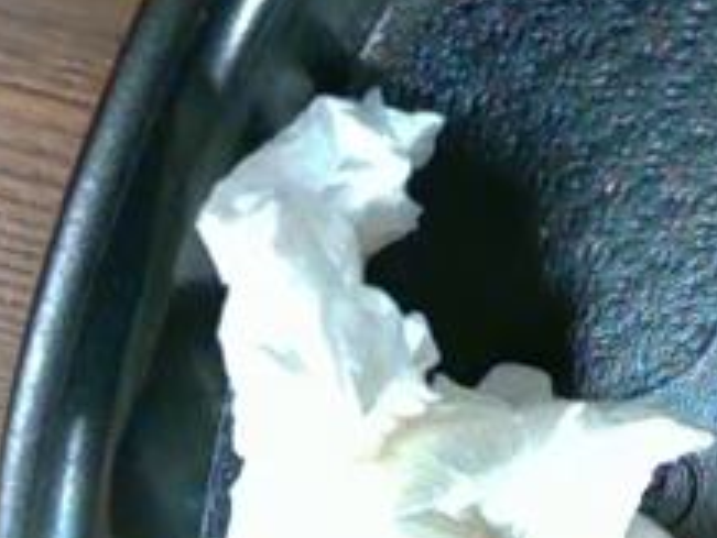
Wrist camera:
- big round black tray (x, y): x=143, y=232
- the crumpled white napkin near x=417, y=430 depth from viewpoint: 9.9 centimetres
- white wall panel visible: no
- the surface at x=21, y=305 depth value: 11.3 centimetres
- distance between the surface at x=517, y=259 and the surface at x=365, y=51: 2.5 centimetres
